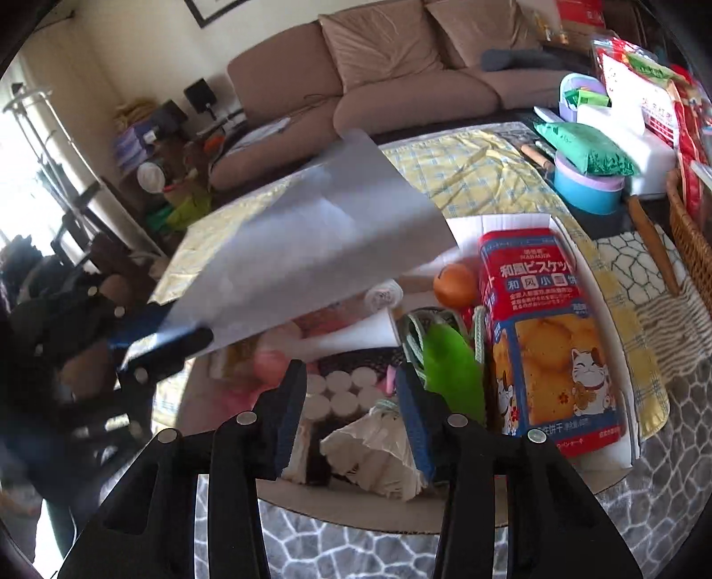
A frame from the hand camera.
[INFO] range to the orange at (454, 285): 21.1 centimetres
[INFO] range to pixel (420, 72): 96.3 centimetres
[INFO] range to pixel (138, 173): 125.5 centimetres
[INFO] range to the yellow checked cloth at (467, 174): 34.7 centimetres
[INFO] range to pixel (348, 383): 20.3 centimetres
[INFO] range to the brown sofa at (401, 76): 98.8 centimetres
